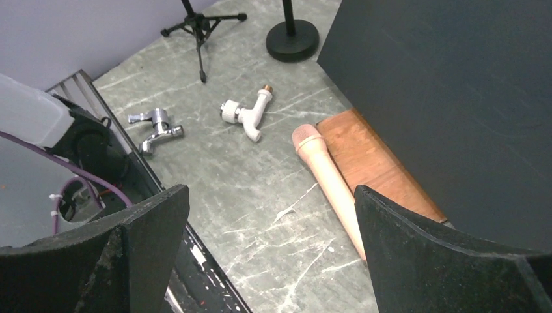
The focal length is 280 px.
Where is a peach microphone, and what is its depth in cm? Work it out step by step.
Position in the image: (311, 148)
Opposite edges: (326, 196), (347, 186)
Span in the image = √((347 - 326)² + (196 - 186)²) = 23 px
Physical span ≈ 3.4 cm
Distance = focal length × physical span / span in the image = 280 × 3.4 / 23 = 41.4 cm
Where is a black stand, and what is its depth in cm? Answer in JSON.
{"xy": [292, 37], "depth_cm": 56.7}
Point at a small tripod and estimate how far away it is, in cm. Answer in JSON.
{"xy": [196, 19], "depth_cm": 56.0}
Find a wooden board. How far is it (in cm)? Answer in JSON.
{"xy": [370, 167], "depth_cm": 42.9}
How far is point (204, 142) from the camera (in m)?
0.503
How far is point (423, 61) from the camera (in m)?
0.343
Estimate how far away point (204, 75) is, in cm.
56.4
